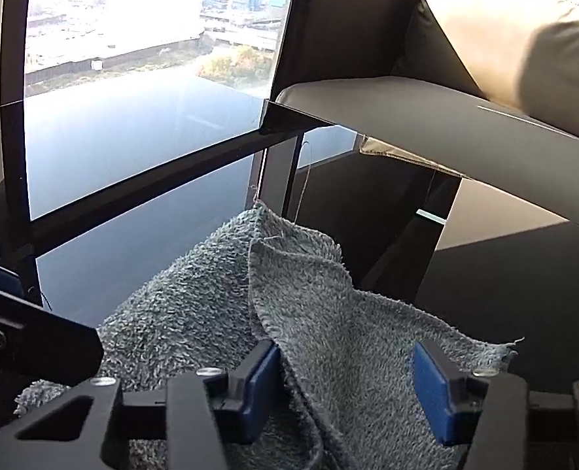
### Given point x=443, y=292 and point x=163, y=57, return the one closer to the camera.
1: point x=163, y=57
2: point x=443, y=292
2

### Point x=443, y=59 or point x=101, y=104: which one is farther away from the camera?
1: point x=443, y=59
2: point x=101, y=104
1

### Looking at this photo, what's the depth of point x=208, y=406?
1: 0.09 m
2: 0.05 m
1

